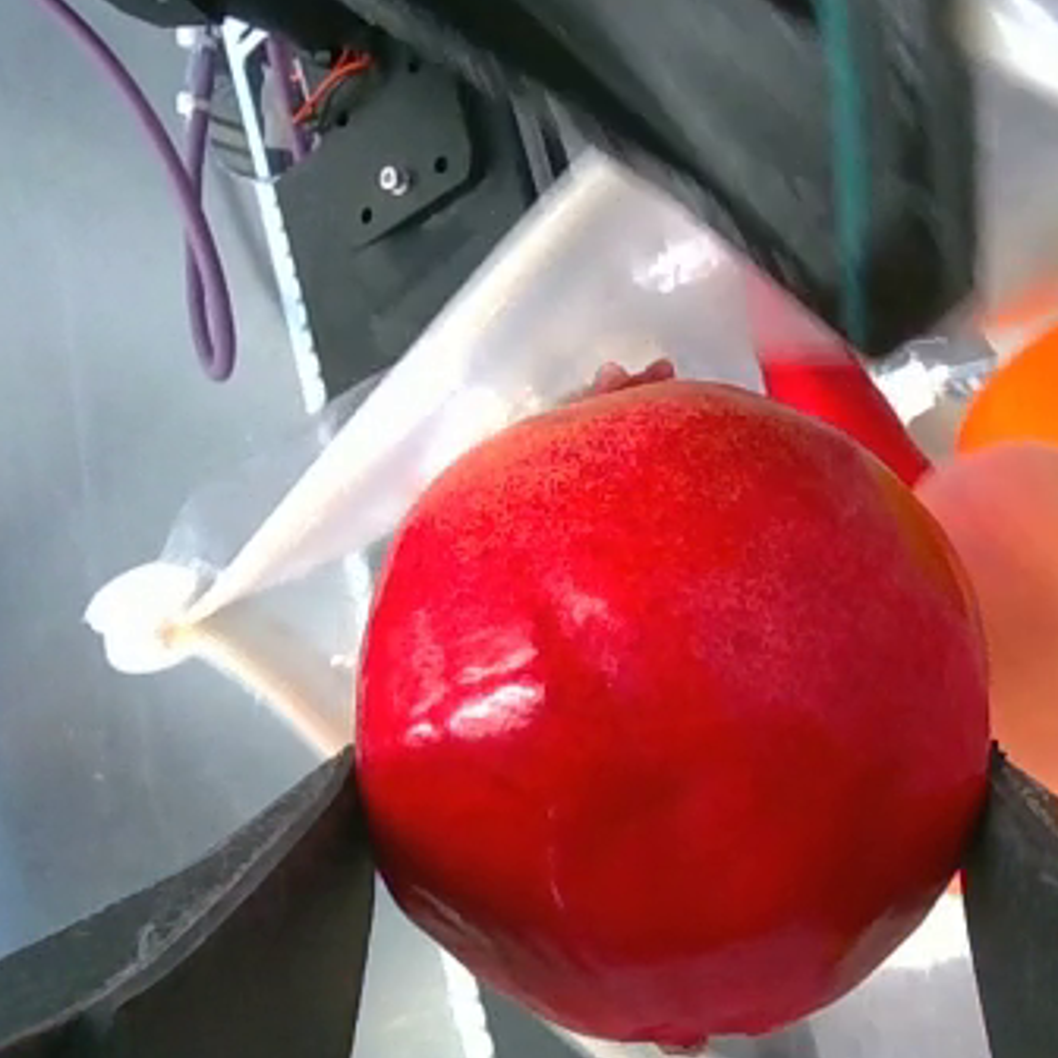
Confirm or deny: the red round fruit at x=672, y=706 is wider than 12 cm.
no
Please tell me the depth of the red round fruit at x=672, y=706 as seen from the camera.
That's 11.5 cm.
